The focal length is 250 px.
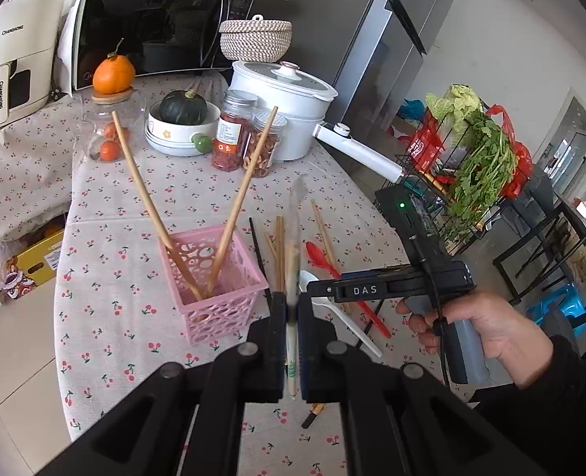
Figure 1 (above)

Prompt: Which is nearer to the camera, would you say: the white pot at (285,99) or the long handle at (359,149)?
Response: white pot

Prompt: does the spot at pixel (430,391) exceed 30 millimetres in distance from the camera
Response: Yes

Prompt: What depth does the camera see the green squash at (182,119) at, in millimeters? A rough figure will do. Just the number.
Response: 387

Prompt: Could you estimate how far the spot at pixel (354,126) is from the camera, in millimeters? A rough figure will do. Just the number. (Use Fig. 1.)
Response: 797

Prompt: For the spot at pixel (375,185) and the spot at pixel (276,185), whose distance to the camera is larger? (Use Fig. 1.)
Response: spot at pixel (375,185)

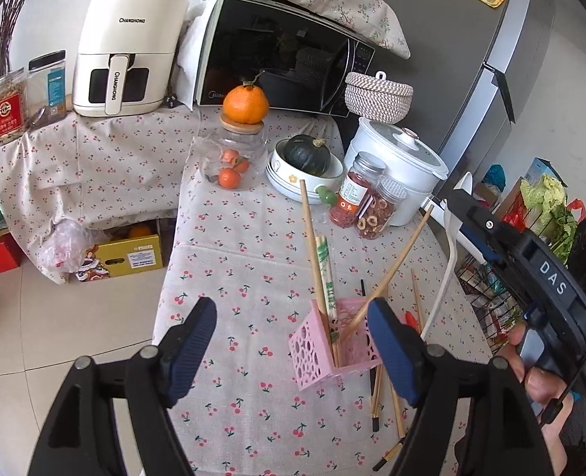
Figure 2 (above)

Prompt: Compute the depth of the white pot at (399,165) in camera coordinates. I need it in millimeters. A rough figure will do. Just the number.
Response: 426

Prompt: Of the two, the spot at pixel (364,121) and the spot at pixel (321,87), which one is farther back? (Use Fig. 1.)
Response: spot at pixel (364,121)

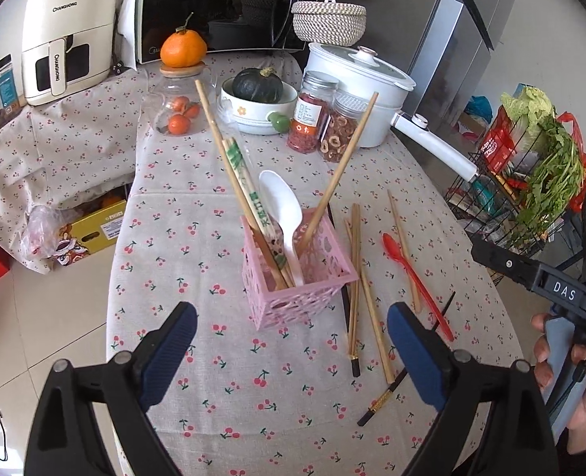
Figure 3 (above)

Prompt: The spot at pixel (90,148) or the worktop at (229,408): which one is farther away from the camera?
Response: spot at pixel (90,148)

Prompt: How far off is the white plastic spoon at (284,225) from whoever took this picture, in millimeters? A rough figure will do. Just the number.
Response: 203

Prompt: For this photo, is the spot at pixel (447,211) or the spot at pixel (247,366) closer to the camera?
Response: spot at pixel (247,366)

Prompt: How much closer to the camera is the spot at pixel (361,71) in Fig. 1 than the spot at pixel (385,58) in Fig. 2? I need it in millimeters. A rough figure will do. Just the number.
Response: 94

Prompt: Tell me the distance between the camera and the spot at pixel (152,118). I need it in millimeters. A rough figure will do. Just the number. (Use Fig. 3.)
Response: 373

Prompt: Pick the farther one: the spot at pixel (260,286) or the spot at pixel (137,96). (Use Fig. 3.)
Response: spot at pixel (137,96)

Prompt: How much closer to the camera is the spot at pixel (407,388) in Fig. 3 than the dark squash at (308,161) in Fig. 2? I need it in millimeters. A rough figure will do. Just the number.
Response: 233

